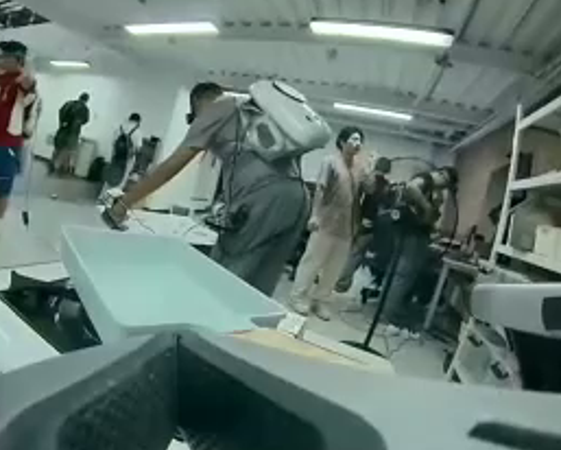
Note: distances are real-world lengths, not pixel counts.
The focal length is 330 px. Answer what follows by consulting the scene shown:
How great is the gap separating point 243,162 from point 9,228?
2167 millimetres

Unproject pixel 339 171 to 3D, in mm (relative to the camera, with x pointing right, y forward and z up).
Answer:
(483, 2741, 422)

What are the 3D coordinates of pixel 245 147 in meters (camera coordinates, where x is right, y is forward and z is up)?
(-0.135, 1.337, 0.317)

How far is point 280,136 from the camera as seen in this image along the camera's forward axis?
1297 millimetres

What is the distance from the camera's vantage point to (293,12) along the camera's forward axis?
3011mm

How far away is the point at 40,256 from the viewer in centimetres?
203.0

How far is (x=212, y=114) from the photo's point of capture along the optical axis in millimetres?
1332

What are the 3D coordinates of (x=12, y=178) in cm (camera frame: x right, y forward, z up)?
(-189.1, 181.7, 29.5)

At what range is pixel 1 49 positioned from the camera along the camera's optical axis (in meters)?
1.578

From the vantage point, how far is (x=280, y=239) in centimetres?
140.9

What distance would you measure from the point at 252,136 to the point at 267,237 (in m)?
0.413

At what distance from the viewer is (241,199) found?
4.434 feet

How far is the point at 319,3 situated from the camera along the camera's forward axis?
279.6 centimetres

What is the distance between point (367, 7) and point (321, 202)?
1845 millimetres

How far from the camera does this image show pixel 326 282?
9.435 ft
